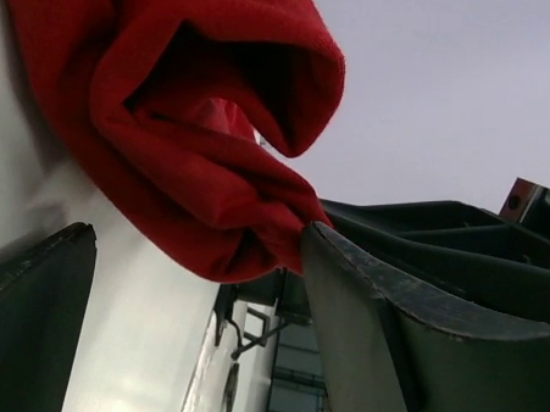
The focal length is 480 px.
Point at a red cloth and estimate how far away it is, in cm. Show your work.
Location: (167, 27)
Edge pixels: (38, 100), (319, 19)
Apparent size = sqrt((319 - 38)^2 + (100 - 19)^2) = 292 px
Physical size ≈ 6.9 cm
Depth = focal length * physical size / apparent size = 480 * 6.9 / 292 = 11.3 cm
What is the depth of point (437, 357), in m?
0.062
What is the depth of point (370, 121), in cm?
81.1
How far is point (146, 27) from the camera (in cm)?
10.3
